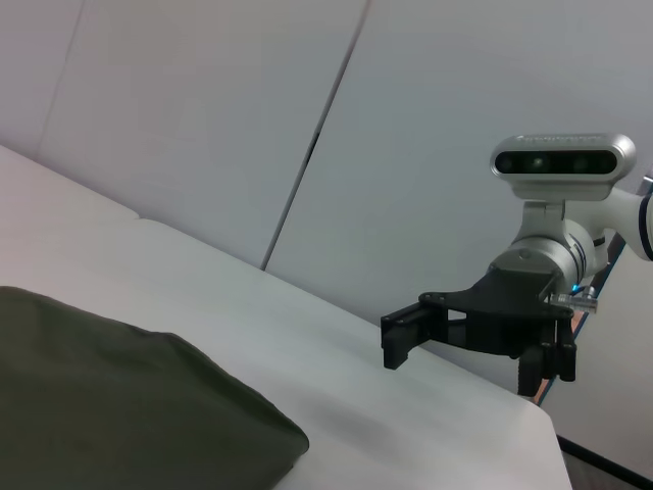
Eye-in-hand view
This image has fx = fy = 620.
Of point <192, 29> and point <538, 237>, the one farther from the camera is point <192, 29>.
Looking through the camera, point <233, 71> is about 856 millimetres away.
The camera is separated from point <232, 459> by 412 millimetres.
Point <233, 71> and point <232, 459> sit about 589 millimetres from each other.
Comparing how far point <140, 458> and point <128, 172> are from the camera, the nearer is point <140, 458>.
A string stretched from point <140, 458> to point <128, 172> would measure 616 millimetres.
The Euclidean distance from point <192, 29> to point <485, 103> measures 408 millimetres.
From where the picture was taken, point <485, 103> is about 783 millimetres away.
